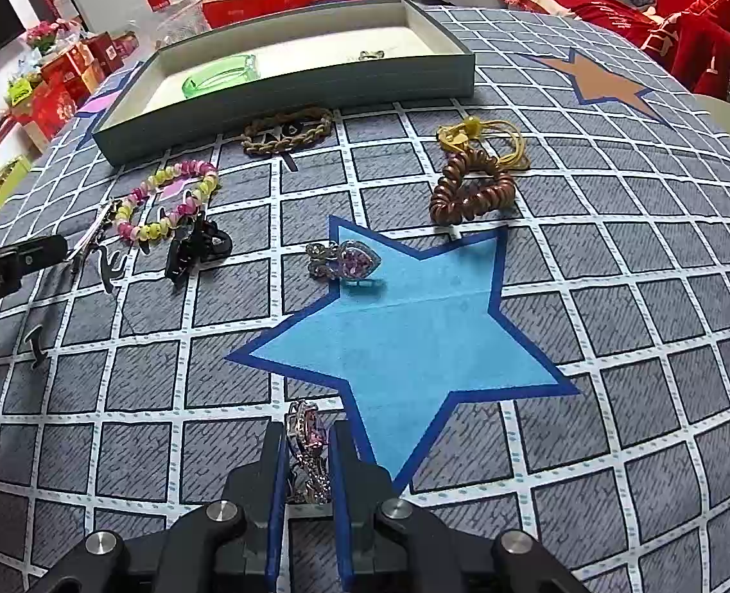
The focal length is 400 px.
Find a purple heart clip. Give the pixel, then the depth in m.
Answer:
[348, 263], 0.169 m

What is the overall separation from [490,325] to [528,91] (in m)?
0.230

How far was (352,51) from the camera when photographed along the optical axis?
329 millimetres

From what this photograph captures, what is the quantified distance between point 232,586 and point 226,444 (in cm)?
8.7

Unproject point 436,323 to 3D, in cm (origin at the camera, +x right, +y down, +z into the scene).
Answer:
(2.9, 1.1, 16.0)

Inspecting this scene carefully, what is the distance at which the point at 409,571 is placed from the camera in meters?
0.058

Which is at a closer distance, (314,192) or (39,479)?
(39,479)

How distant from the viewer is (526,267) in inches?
6.81

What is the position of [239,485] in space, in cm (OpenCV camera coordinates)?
(-2.8, 4.3, 8.0)

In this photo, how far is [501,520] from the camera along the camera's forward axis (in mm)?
115

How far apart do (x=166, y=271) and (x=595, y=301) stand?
20.5cm

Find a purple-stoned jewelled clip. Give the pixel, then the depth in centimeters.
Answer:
(306, 430), 12.9 centimeters

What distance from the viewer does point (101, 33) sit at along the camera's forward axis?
194.3 cm

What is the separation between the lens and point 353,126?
24.9cm

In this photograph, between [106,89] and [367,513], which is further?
[106,89]

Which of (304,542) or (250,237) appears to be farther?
(250,237)

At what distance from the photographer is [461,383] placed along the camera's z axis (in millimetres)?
145

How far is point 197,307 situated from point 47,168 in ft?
1.009

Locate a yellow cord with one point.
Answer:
[472, 128]

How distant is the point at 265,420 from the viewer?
0.465ft
